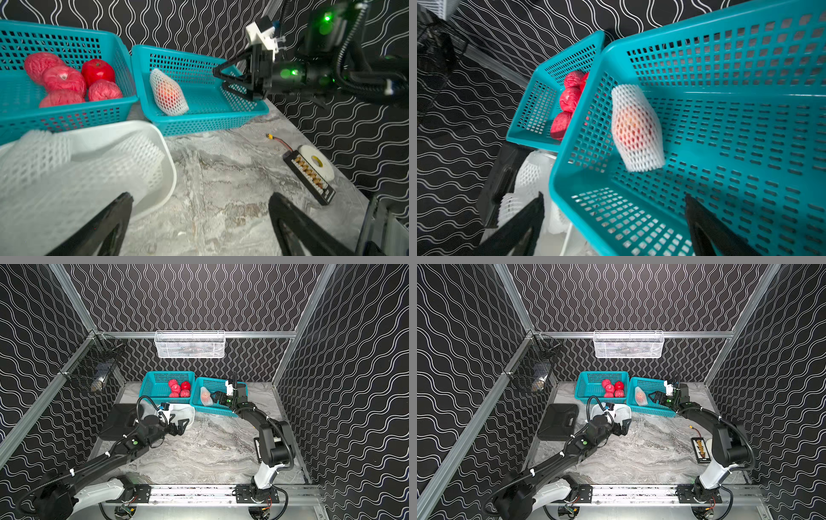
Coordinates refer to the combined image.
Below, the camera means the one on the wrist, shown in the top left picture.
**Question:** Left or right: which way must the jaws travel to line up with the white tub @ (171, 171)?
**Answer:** left

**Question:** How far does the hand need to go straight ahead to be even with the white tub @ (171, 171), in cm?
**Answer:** around 12.9cm

